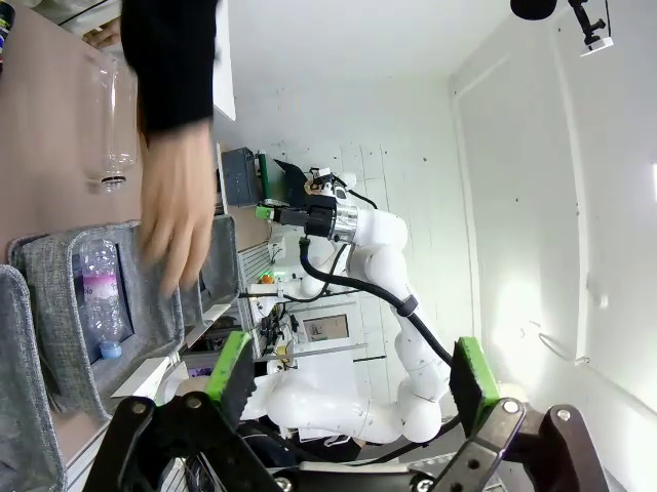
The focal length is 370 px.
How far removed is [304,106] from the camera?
11.347 feet

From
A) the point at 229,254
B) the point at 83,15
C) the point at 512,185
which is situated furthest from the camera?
the point at 512,185

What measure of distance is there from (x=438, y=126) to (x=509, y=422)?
386.4 centimetres

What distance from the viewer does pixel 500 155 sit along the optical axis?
2715 millimetres

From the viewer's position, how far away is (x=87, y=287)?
0.455m

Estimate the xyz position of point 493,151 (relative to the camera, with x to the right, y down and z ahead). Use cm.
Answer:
(138.4, -84.5, 283.9)

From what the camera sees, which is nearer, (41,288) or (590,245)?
(41,288)

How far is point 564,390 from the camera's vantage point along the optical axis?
208.2 centimetres

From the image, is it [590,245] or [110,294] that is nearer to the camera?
[110,294]

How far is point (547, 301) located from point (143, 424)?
8.963 feet

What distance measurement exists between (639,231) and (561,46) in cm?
113.3

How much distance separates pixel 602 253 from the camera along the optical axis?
1.655 metres

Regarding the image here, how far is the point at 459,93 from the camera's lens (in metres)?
3.253

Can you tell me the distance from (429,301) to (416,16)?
8.785 feet

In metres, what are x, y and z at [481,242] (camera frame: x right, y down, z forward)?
(1.487, -0.090, 3.398)

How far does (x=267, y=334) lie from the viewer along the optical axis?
2189 millimetres

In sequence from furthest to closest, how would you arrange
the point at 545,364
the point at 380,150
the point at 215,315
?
the point at 380,150 → the point at 545,364 → the point at 215,315

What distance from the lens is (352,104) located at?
3475 mm

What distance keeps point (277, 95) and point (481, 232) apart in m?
2.400

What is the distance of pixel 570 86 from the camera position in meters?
1.652

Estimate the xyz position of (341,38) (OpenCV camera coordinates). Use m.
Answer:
(0.094, -1.558, 2.408)

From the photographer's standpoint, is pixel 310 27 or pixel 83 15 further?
pixel 310 27

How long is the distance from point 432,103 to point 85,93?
11.806 feet
